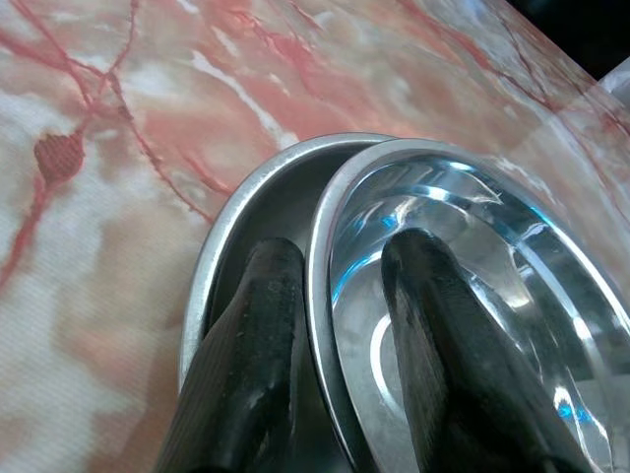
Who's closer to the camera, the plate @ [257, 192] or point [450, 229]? The plate @ [257, 192]
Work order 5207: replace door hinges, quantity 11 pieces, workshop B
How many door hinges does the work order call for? 11 pieces
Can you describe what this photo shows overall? Two shiny metal bowls overlap, one resting partly over the other, on a marble-patterned covering. Two black gripper fingers reach in from the bottom edge, on either side of the upper bowl's rim. The top right corner is dark.
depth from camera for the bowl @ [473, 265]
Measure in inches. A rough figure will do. 7 inches
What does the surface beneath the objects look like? Marble-patterned, in reddish, tan and white
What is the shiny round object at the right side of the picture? It is a shiny metal bowl.
